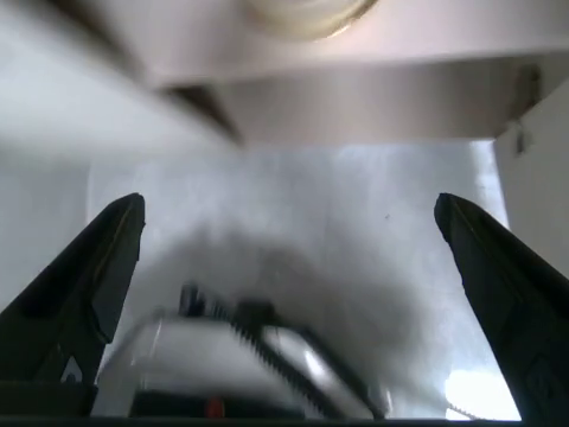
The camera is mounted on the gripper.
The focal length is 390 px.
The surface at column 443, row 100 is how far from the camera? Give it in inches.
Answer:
22.5 in
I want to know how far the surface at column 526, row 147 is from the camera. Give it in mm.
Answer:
464 mm
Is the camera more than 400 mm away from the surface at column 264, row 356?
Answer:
yes
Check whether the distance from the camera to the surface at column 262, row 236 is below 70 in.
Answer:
yes
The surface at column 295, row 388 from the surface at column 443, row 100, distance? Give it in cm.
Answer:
45.1 cm
